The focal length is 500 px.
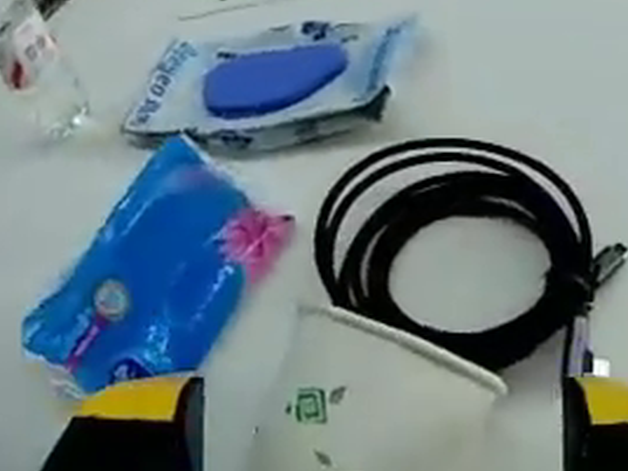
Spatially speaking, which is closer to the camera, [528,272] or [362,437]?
[362,437]

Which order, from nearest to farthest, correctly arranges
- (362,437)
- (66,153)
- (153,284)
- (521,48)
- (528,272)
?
(362,437) < (528,272) < (153,284) < (521,48) < (66,153)

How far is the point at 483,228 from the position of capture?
0.217m

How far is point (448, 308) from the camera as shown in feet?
0.660

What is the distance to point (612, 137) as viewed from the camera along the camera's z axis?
0.719ft

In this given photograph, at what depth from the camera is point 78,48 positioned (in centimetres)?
58.2

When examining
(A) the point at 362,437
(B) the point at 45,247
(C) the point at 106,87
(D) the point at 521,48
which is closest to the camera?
(A) the point at 362,437

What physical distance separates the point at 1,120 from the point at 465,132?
568 millimetres

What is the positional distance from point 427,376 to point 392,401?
0.012 metres

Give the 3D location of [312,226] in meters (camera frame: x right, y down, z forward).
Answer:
(0.000, -0.005, 0.255)

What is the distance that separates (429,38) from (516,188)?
0.539 feet

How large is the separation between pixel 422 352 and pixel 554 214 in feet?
0.317

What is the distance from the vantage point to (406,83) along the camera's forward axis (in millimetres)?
299

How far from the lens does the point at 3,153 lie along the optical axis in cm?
46.3

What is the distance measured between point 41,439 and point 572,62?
0.382 meters

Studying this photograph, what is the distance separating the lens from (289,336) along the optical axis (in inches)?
8.66

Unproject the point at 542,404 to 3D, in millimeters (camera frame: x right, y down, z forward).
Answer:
(82, 66, 163)

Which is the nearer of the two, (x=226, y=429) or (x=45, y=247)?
(x=226, y=429)

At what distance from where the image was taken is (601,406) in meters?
0.084

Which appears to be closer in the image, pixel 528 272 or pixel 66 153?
pixel 528 272

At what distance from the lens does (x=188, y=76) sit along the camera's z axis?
379 millimetres

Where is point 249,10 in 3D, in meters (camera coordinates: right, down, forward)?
(-0.069, -0.221, 0.454)
